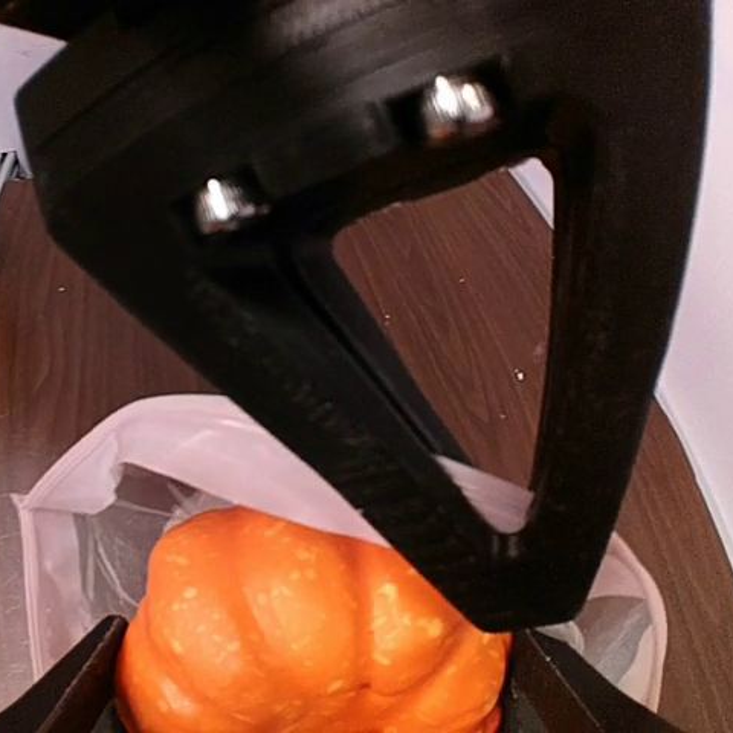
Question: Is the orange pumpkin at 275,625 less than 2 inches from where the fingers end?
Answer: Yes.

